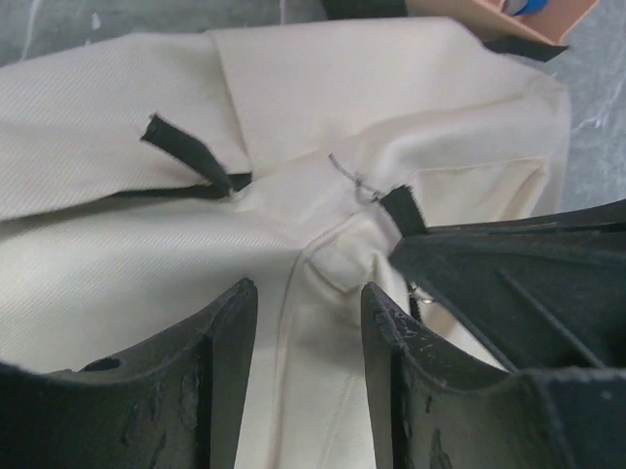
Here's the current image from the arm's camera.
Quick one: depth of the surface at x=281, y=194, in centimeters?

16.3 cm

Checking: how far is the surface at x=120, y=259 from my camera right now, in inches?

5.0 in

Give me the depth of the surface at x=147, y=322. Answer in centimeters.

13.5 cm

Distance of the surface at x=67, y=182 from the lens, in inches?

4.6 in

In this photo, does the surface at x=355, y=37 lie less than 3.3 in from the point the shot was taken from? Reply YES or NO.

NO

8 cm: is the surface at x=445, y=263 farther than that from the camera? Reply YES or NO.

YES

